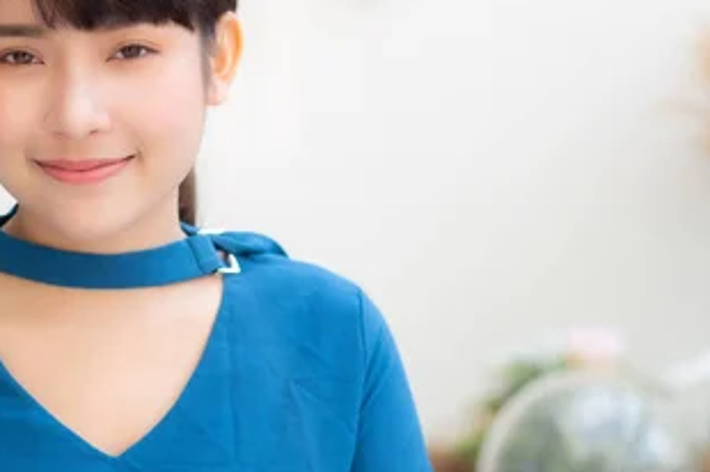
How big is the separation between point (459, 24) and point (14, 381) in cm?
208

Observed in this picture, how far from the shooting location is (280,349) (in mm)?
1096

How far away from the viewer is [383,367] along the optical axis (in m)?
1.12

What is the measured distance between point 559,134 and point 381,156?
28 cm

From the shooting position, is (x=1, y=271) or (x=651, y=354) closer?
(x=1, y=271)

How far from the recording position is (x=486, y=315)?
3.12 meters

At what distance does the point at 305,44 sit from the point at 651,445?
91 centimetres

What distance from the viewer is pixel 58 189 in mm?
1021

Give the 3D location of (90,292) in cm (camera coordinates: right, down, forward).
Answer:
(-15, 3, 108)

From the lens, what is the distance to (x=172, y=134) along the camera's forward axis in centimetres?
104

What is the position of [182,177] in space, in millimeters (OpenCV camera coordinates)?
(-96, -32, 1082)

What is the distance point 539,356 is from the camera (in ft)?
9.19

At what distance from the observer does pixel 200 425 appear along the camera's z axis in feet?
3.45

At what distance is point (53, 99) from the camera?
3.29ft

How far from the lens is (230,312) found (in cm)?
110

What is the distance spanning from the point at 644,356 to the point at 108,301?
2.14 meters

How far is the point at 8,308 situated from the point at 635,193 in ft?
6.88

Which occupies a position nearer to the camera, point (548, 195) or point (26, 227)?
point (26, 227)

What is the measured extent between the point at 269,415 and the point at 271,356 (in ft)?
0.13

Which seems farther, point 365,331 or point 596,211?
point 596,211

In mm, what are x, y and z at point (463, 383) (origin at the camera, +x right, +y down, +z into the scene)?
(173, 235, 3119)
